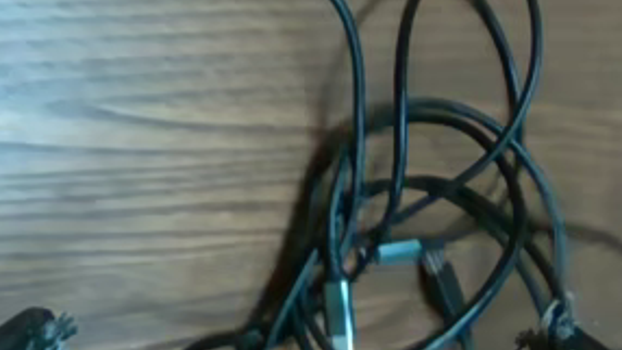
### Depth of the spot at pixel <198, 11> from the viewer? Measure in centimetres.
26.9 centimetres

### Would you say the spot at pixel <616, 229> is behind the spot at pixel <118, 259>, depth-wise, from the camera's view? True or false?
true

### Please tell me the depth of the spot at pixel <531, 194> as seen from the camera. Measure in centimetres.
38.4 centimetres

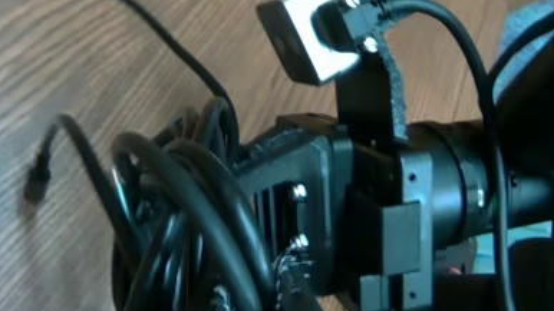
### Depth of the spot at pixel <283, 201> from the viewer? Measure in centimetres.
17.4 centimetres

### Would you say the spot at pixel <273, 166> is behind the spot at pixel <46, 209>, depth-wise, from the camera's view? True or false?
false

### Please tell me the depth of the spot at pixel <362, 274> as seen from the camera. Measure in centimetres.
17.2 centimetres

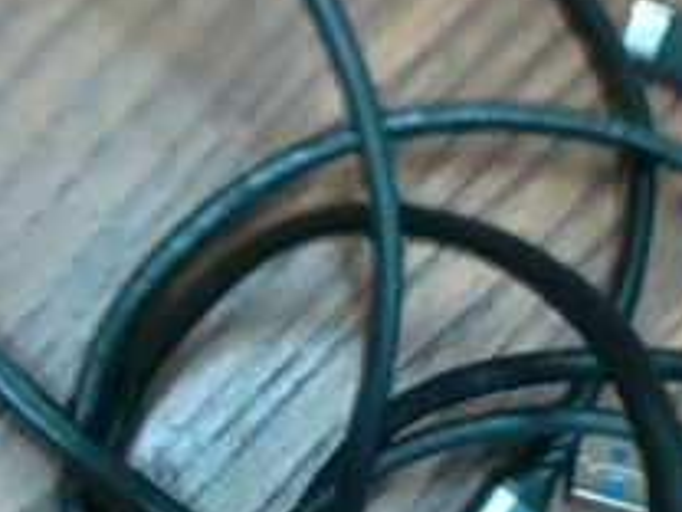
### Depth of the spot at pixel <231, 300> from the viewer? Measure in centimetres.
16.6 centimetres

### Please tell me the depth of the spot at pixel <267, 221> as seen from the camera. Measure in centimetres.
17.1 centimetres

